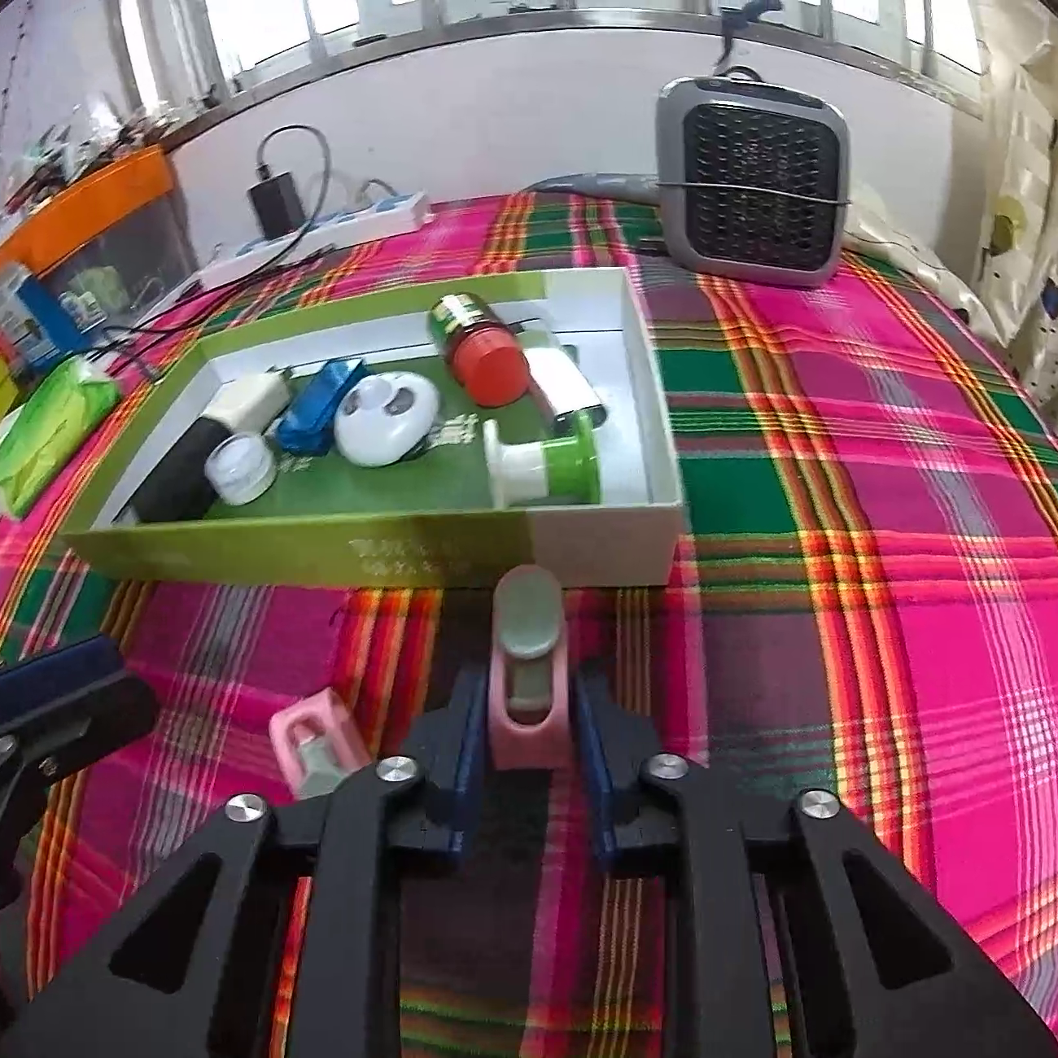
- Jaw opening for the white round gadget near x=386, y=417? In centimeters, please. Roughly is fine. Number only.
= 4
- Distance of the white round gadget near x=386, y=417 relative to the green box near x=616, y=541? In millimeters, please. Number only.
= 101
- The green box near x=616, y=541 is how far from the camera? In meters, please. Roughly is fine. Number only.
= 0.13
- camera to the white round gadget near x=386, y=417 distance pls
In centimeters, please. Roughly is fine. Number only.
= 18
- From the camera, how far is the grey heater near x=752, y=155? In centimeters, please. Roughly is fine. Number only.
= 19
